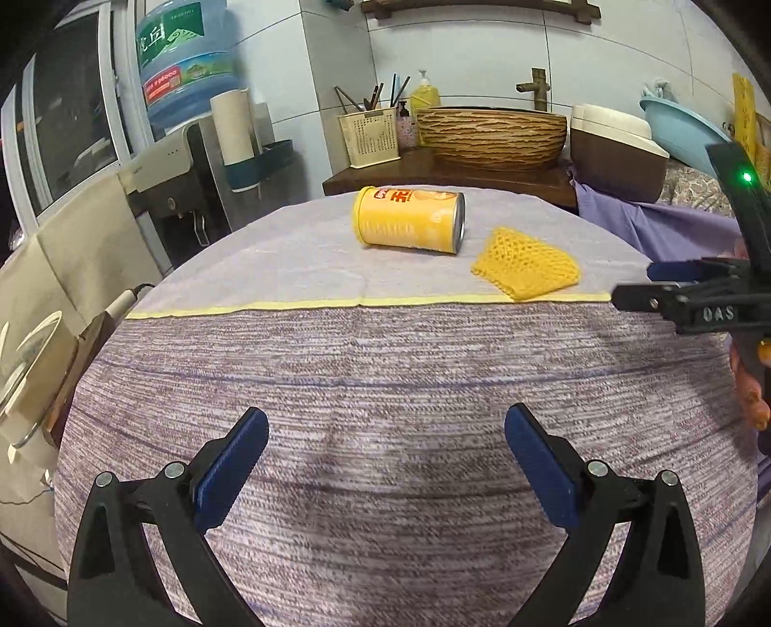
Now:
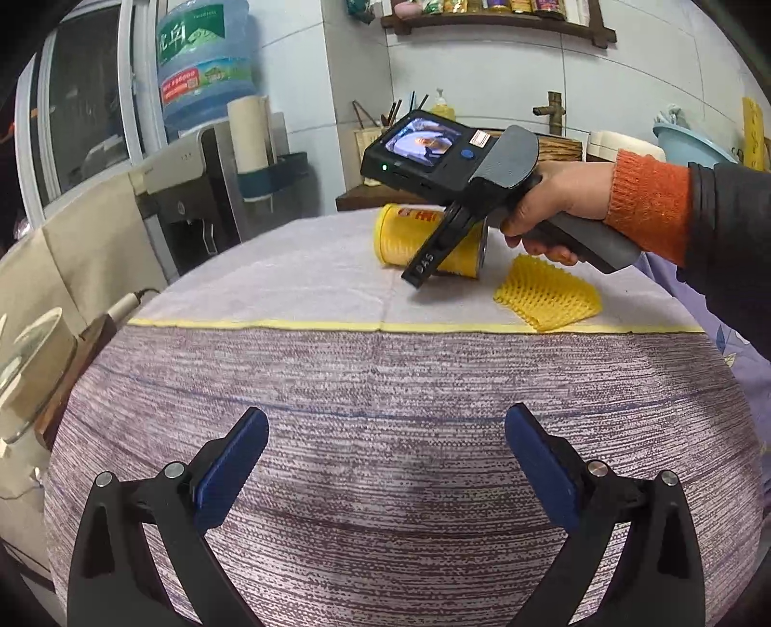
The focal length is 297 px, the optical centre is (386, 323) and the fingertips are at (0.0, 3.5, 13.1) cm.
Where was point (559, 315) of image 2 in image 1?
[535, 285]
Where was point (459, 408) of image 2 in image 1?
[434, 374]
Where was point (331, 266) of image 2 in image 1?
[314, 248]
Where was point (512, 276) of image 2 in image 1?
[489, 249]
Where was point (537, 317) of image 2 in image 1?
[514, 286]
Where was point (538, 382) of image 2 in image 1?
[513, 348]
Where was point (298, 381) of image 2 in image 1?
[283, 356]
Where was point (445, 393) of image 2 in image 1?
[420, 361]
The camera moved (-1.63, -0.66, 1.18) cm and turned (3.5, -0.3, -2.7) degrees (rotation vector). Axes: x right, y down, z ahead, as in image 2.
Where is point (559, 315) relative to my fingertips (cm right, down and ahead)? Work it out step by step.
Match in image 1: (535, 285)
Lens distortion: too large to triangulate
Depth ≈ 23.5 cm
Right of the camera ≈ 15.5 cm
Down from the camera ≈ -0.7 cm
From the fingertips = (right, down, depth) − fingertips = (15.5, -0.7, 23.5) − (0.0, 3.5, 13.1) = (15.5, -4.2, 10.4) cm
Between the fingers? no
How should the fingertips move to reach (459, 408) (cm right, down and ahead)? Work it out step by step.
Match in image 1: (434, 374)
Lens distortion: too large to triangulate
Depth ≈ 18.5 cm
Right of the camera ≈ 4.8 cm
Down from the camera ≈ 5.5 cm
From the fingertips = (right, down, depth) − fingertips = (4.8, 5.5, 18.5) − (0.0, 3.5, 13.1) = (4.8, 2.0, 5.4) cm
Between the fingers? no
